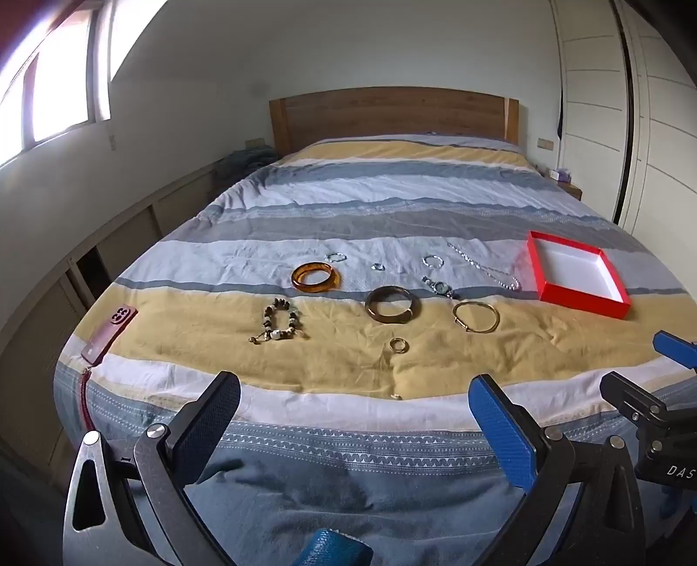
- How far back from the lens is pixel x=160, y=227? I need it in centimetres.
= 123.7
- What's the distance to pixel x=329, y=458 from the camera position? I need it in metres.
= 0.201
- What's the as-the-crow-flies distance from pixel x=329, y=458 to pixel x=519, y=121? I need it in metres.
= 2.373
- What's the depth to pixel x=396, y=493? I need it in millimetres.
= 180
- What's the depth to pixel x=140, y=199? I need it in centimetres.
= 104.2
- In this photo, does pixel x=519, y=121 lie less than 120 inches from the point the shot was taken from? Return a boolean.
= True
